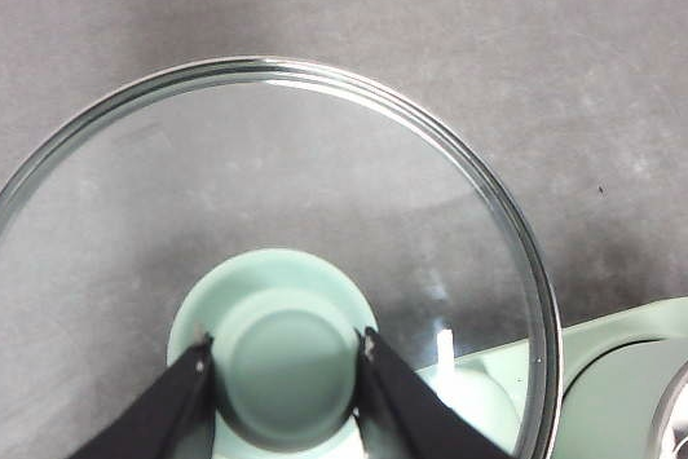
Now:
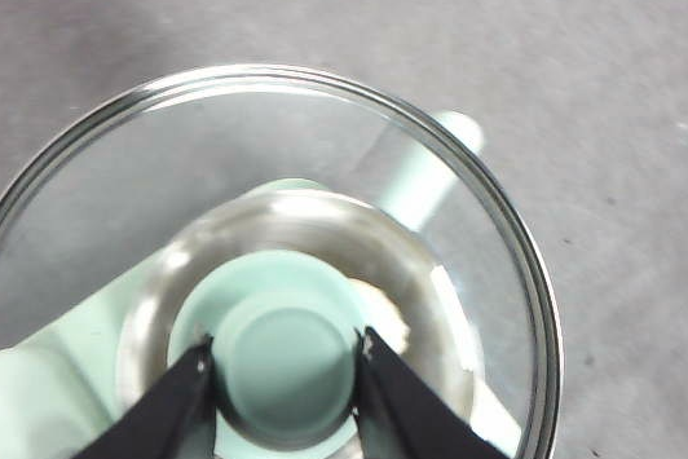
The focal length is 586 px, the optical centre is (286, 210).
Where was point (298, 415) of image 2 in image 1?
moved
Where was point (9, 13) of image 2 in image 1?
[456, 53]
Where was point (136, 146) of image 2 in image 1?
[538, 208]
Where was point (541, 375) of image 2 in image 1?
moved
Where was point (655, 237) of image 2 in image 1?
out of view
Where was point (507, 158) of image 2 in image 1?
out of view
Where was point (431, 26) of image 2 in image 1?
out of view
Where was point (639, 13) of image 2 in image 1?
out of view
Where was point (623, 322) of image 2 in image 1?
out of view
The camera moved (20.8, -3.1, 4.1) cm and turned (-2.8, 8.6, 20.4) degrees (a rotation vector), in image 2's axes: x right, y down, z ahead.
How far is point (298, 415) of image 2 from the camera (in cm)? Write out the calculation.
Match in image 1: it moved, so can't triangulate
Estimated depth: about 10.5 cm
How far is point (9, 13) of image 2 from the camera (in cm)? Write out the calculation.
Match in image 1: (456, 53)
Lens distortion: small
Corrected for the turn = (456, 53) rotated by (2.8, -8.6, -20.4) degrees = (299, -7)
Parallax in x = 299 - 9 = 290 px
Pixels from centre = 299 - 286 = 13 px
Depth = (focal length * move right - pixels from centre * move ahead) / parallax = (586 * 20.8 - 13 * 4.1) / 290 = (12188.8 - 53.3) / 290 = 12135.5 / 290 = 41.8 cm
